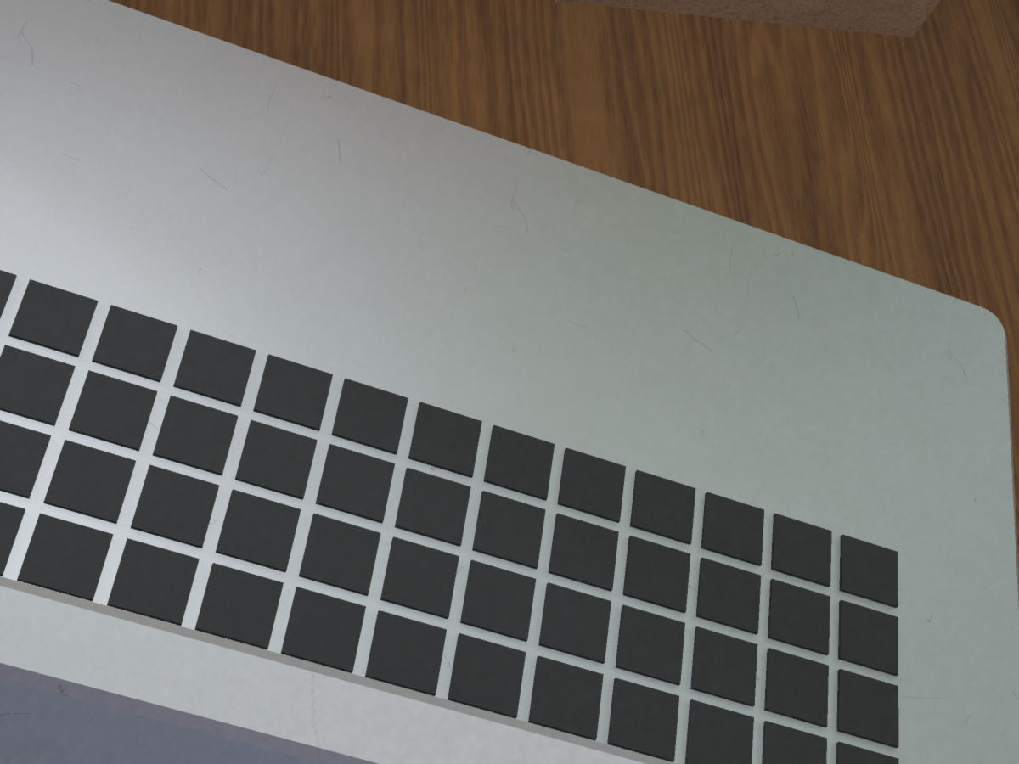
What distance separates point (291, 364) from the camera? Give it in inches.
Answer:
15.9
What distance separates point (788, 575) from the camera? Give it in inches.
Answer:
16.6
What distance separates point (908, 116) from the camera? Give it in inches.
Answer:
21.7
